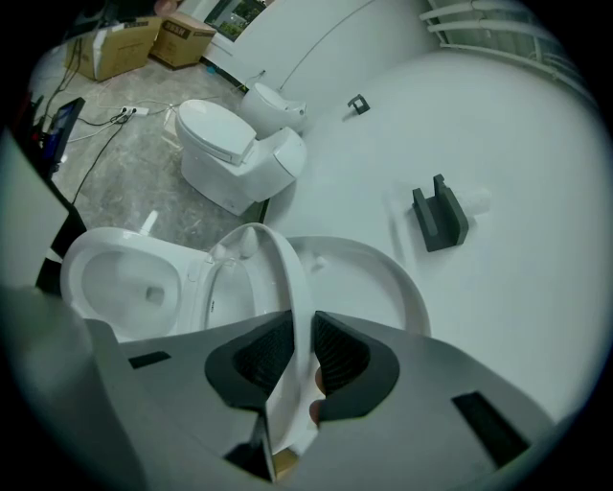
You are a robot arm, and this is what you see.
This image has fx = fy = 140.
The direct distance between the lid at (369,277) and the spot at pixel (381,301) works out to 1.6 in.
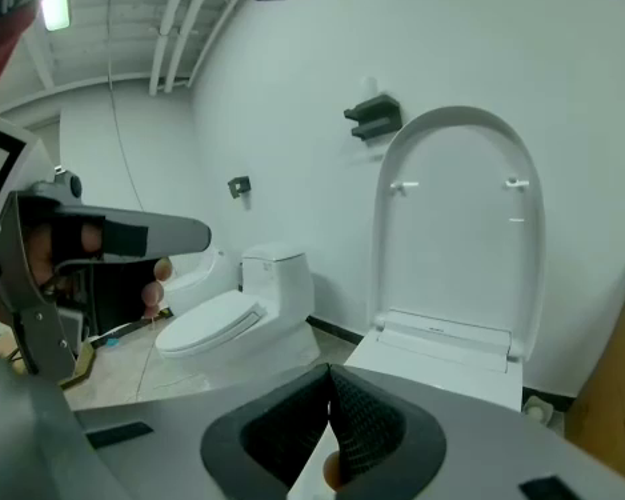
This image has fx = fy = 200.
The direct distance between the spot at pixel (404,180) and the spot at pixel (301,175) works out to 24.7 in.
